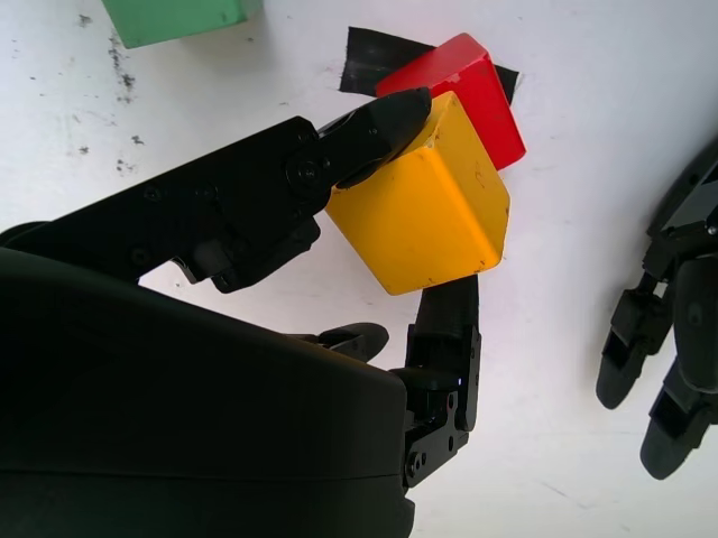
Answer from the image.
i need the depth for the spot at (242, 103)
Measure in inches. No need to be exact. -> 9
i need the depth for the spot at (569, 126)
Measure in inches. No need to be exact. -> 9
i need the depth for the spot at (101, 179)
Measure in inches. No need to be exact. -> 10
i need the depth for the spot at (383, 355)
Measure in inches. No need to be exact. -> 13
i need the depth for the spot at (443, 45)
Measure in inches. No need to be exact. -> 8
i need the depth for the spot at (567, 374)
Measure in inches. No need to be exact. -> 14
